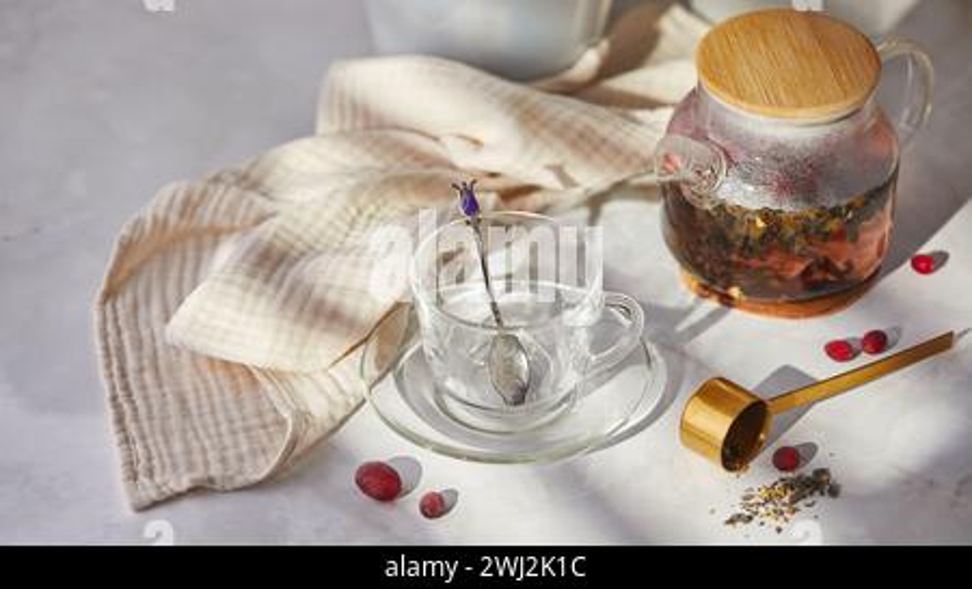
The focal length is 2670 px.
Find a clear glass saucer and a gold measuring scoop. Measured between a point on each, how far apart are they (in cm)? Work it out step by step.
Clear glass saucer: pixel (461, 441), depth ≈ 130.2 cm
Gold measuring scoop: pixel (752, 417), depth ≈ 129.0 cm
Difference across the image ≈ 14.1 cm
Depth difference = 130.2 - 129.0 = 1.2 cm
Total distance = sqrt(difference across the image^2 + depth difference^2) = sqrt(14.1^2 + 1.2^2) = 14.2 cm
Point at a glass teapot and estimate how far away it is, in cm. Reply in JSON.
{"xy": [787, 162], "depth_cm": 131.2}
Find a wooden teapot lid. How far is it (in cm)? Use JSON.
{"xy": [789, 65], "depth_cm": 131.0}
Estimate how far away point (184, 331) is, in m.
1.353
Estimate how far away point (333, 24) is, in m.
1.636
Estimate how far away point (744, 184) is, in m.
1.320
